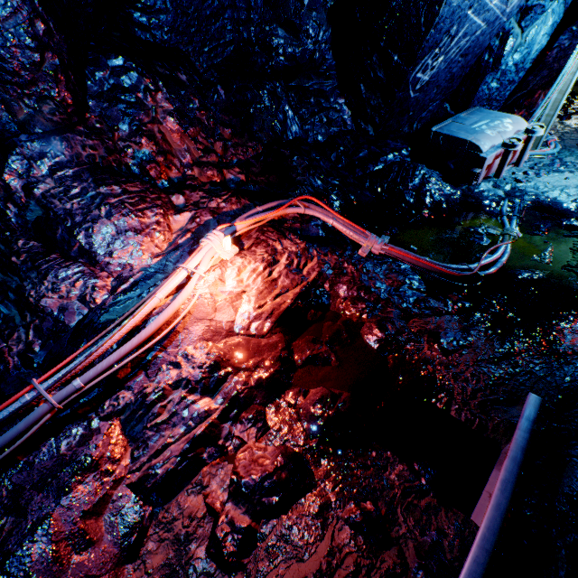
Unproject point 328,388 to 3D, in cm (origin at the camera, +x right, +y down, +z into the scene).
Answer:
(32, 81, 236)

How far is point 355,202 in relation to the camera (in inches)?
175

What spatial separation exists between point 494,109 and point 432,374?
6.03 meters

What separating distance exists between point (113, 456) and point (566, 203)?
6.24 meters

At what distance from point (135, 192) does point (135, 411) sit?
2205 mm

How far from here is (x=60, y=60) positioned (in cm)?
269

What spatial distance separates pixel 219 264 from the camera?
2.95m

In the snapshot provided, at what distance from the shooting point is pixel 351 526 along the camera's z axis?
1632 mm

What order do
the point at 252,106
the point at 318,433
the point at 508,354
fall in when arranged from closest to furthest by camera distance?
the point at 318,433 < the point at 508,354 < the point at 252,106

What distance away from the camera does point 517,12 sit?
4574 millimetres

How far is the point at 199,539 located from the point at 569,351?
10.1 feet

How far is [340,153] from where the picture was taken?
5.07 meters

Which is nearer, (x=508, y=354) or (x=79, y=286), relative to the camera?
(x=508, y=354)

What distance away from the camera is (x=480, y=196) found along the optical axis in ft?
15.5

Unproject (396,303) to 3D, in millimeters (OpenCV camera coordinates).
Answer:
(1115, 155, 3010)

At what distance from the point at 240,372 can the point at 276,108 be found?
3.73 meters

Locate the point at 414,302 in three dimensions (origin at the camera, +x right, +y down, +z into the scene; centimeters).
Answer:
(129, 14, 299)

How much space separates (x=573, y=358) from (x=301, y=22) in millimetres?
4775

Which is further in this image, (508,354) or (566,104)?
(566,104)

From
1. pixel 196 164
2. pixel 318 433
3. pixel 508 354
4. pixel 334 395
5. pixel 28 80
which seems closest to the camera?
pixel 318 433

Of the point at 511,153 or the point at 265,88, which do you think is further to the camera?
the point at 511,153

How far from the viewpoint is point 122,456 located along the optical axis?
6.57 ft

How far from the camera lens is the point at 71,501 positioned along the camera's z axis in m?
1.70
